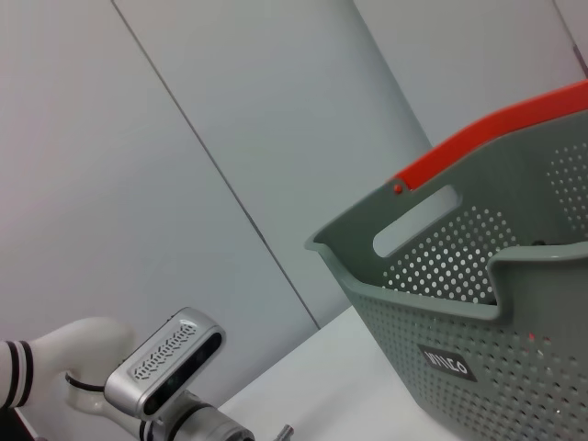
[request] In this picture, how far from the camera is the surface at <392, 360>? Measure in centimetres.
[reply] 49.9
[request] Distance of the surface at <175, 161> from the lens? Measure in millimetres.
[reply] 829
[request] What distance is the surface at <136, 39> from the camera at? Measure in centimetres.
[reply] 81.5
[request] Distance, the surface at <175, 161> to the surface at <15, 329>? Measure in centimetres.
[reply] 32.0
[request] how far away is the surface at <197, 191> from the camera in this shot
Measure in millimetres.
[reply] 839
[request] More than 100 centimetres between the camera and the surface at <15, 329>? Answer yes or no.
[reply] no
